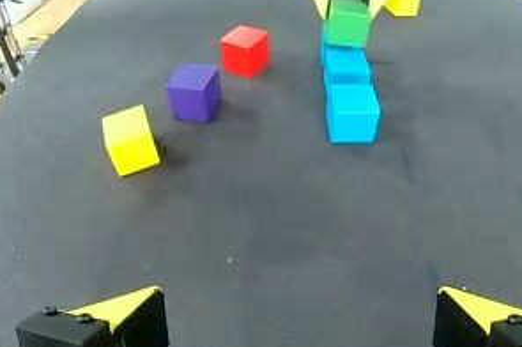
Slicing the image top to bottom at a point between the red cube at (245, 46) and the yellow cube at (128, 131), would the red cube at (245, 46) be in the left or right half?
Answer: Right.
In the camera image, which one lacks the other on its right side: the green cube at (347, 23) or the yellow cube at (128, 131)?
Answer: The green cube.
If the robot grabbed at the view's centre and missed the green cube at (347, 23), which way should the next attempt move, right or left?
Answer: Right.
